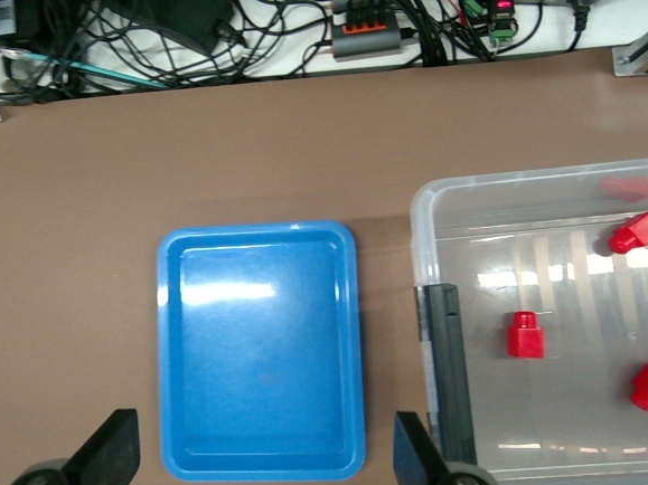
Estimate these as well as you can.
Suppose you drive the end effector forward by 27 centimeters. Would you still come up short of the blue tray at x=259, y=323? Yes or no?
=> yes
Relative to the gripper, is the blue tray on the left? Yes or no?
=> yes
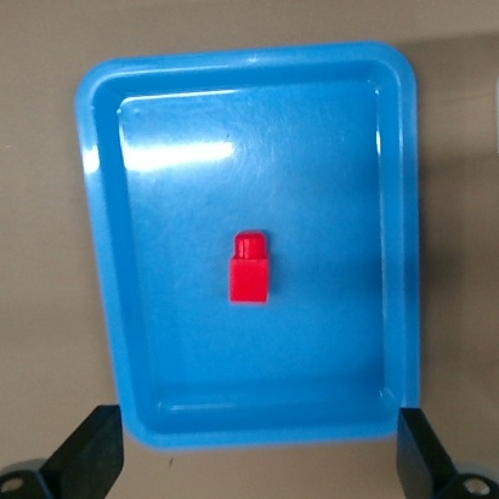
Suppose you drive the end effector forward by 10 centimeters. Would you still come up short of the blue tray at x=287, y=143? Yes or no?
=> yes
